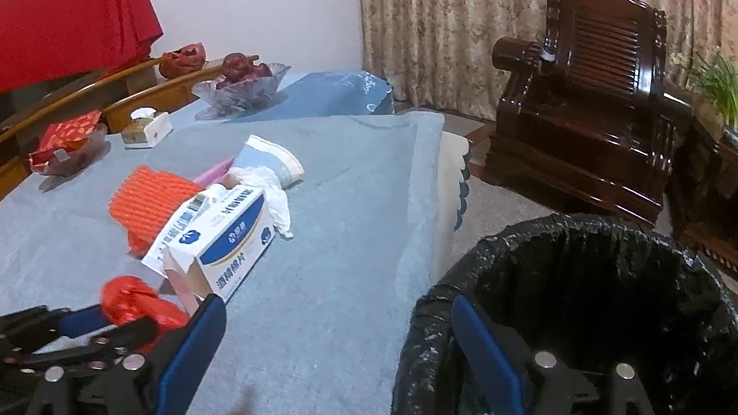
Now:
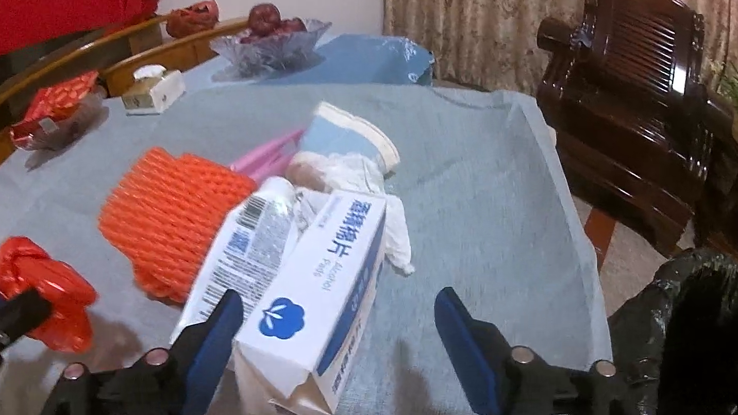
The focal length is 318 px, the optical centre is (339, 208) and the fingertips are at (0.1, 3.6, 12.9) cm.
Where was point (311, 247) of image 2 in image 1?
[213, 210]
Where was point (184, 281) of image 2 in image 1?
[153, 237]
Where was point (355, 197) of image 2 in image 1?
[247, 188]
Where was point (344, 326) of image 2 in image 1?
[223, 246]
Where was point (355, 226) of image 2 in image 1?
[240, 200]
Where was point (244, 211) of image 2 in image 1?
[192, 201]
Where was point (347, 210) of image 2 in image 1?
[239, 194]
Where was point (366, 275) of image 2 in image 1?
[243, 226]
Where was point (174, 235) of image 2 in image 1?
[151, 213]
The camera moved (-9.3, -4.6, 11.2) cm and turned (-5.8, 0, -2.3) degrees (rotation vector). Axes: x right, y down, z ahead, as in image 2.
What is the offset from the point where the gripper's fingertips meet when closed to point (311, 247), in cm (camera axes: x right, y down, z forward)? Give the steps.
Match in image 1: (213, 210)
Lens distortion: too large to triangulate
Depth ≈ 13.9 cm
Right of the camera = (x − centre x) × depth ÷ focal length = (311 − 339) × 13.9 ÷ 318 = -1.2 cm
Down from the camera = (y − centre y) × depth ÷ focal length = (247 − 208) × 13.9 ÷ 318 = 1.7 cm
Offset = (right, down, depth) − fingertips = (-1.2, 1.7, 13.9) − (0.1, 3.6, 12.9) = (-1.3, -1.9, 1.0) cm
Is that point where the fingertips would close? maybe
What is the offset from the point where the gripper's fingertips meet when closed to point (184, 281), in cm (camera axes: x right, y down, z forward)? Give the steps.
Match in image 1: (153, 237)
Lens distortion: large, but it mostly cancels out here
Without the rotation = (153, 237) rotated by (5.8, 0, 2.3) degrees = (153, 197)
Parallax in y = 197 − 281 = -84 px
Pixels from centre = 197 − 208 = -11 px
Depth = (focal length × move down − pixels from centre × move ahead) ÷ parallax = (318 × (-4.6) − (-11) × 11.2) ÷ (-84) = (-1462.8 − (-123.2)) ÷ (-84) = -1339.6 ÷ (-84) = 15.9 cm
Right of the camera ≈ -8.6 cm
Down from the camera ≈ 4.1 cm
Offset = (right, down, depth) − fingertips = (-8.6, 4.1, 15.9) − (0.1, 3.6, 12.9) = (-8.7, 0.5, 3.0) cm
Is that point where the fingertips would close? no
